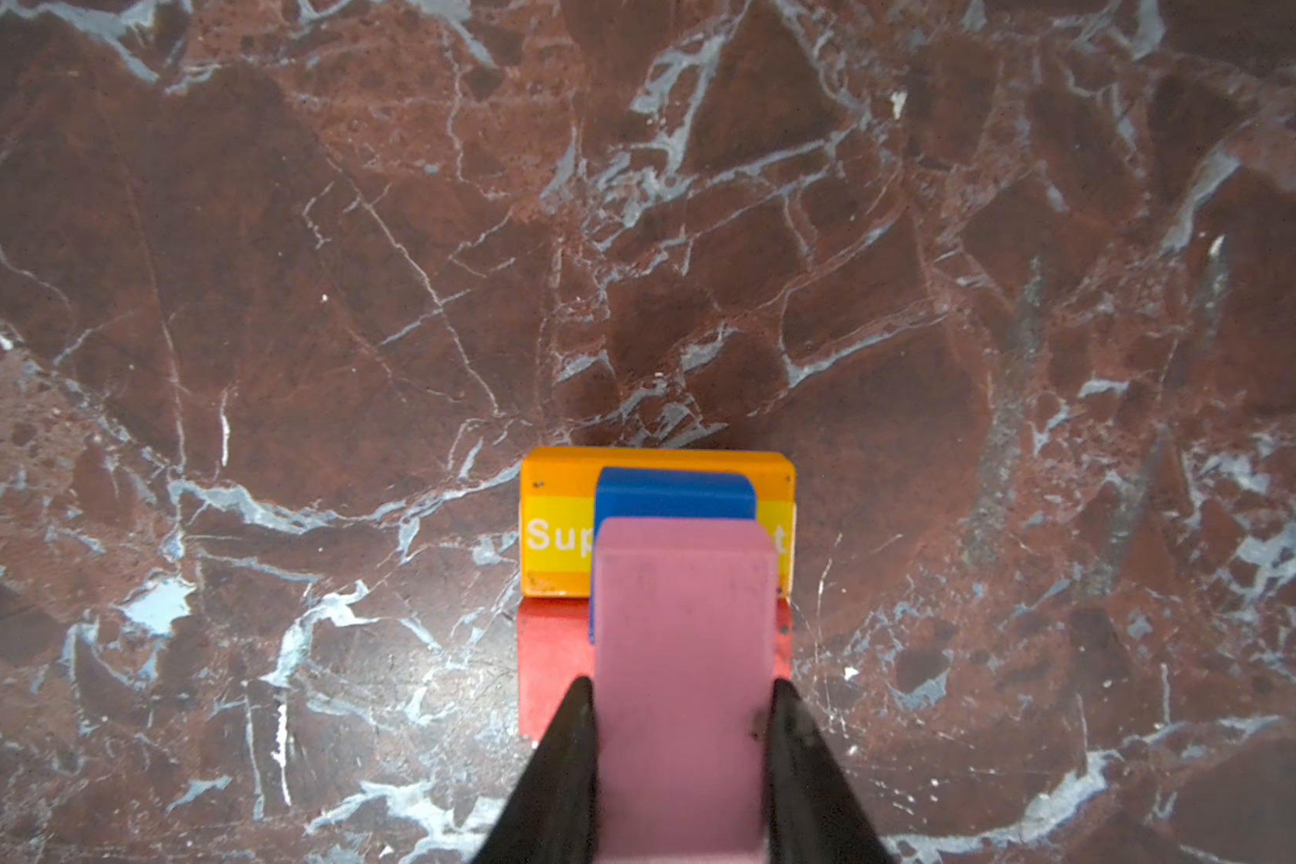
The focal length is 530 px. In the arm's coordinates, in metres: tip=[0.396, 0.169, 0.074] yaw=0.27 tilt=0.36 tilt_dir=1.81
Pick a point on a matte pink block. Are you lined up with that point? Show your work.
Matte pink block: at (684, 617)
Spot straight below the gripper: (668, 702)
Gap right in the image ≈ 0.003 m
Gap up in the image ≈ 0.021 m
Image right, in the arm's axes = (cos(yaw), sin(yaw)) = (cos(0.27), sin(0.27)) = (0.964, 0.267)
Image up, in the arm's axes = (-sin(yaw), cos(yaw)) = (-0.267, 0.964)
Move = gap right × image right + gap up × image up = 0.003 × (0.964, 0.267) + 0.021 × (-0.267, 0.964) = (-0.003, 0.021) m
New position = tip + move = (0.396, 0.169) + (-0.003, 0.021) = (0.393, 0.190) m
Length of the move = √((-0.003)² + 0.021²) = 0.021 m
Lined up (within 0.02 m)? 0.021 ≥ 0.02, so no
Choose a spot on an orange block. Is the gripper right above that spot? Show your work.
Orange block: at (562, 472)
Spot straight below the gripper: (668, 702)
Gap right in the image ≈ -0.021 m
Gap up in the image ≈ 0.035 m
Image right, in the arm's axes = (cos(yaw), sin(yaw)) = (cos(0.27), sin(0.27)) = (0.964, 0.267)
Image up, in the arm's axes = (-sin(yaw), cos(yaw)) = (-0.267, 0.964)
Move = gap right × image right + gap up × image up = -0.021 × (0.964, 0.267) + 0.035 × (-0.267, 0.964) = (-0.030, 0.028) m
New position = tip + move = (0.396, 0.169) + (-0.030, 0.028) = (0.366, 0.197) m
Length of the move = √((-0.030)² + 0.028²) = 0.041 m
Lined up (within 0.02 m)? 0.041 ≥ 0.02, so no
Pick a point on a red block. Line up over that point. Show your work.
Red block: at (548, 659)
Spot straight below the gripper: (668, 702)
Gap right in the image ≈ -0.025 m
Gap up in the image ≈ -0.004 m
Image right, in the arm's axes = (cos(yaw), sin(yaw)) = (cos(0.27), sin(0.27)) = (0.964, 0.267)
Image up, in the arm's axes = (-sin(yaw), cos(yaw)) = (-0.267, 0.964)
Move = gap right × image right + gap up × image up = -0.025 × (0.964, 0.267) + (-0.004) × (-0.267, 0.964) = (-0.023, -0.011) m
New position = tip + move = (0.396, 0.169) + (-0.023, -0.011) = (0.373, 0.158) m
Length of the move = √((-0.023)² + (-0.011)²) = 0.025 m
Lined up to begin with (within 0.02 m)? 0.025 ≥ 0.02, so no
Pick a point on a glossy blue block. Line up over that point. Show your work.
Glossy blue block: at (675, 493)
Spot straight below the gripper: (668, 702)
Gap right in the image ≈ 0.002 m
Gap up in the image ≈ 0.034 m
Image right, in the arm's axes = (cos(yaw), sin(yaw)) = (cos(0.27), sin(0.27)) = (0.964, 0.267)
Image up, in the arm's axes = (-sin(yaw), cos(yaw)) = (-0.267, 0.964)
Move = gap right × image right + gap up × image up = 0.002 × (0.964, 0.267) + 0.034 × (-0.267, 0.964) = (-0.007, 0.033) m
New position = tip + move = (0.396, 0.169) + (-0.007, 0.033) = (0.389, 0.202) m
Length of the move = √((-0.007)² + 0.033²) = 0.034 m
Lined up to begin with (within 0.02 m)? 0.034 ≥ 0.02, so no
